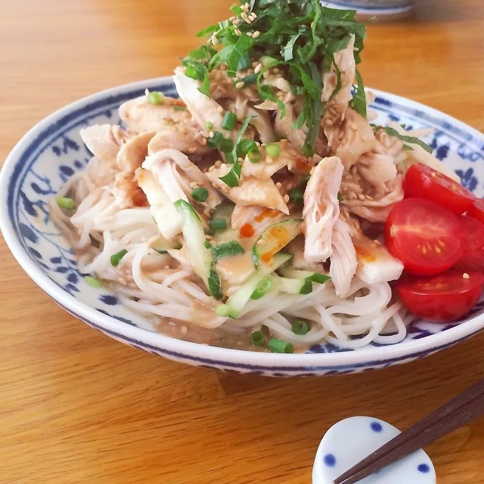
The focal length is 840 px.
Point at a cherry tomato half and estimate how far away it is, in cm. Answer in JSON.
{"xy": [441, 294], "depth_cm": 31.9}
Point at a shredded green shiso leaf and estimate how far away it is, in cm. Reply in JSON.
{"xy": [282, 44], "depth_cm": 33.9}
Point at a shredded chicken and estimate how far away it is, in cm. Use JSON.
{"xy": [321, 208], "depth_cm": 33.6}
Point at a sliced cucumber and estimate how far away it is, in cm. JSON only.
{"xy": [199, 247], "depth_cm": 32.8}
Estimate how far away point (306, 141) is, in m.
0.35
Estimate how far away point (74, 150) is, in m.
0.39
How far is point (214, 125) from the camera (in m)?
0.35
